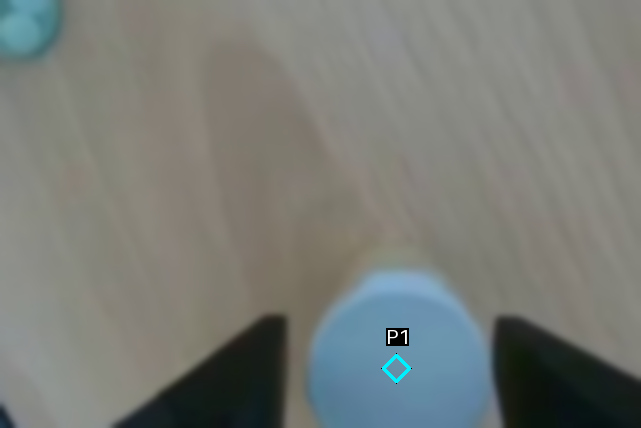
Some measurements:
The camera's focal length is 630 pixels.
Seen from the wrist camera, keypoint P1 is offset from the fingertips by 3 millimetres left.
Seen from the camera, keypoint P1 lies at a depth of 87 millimetres.
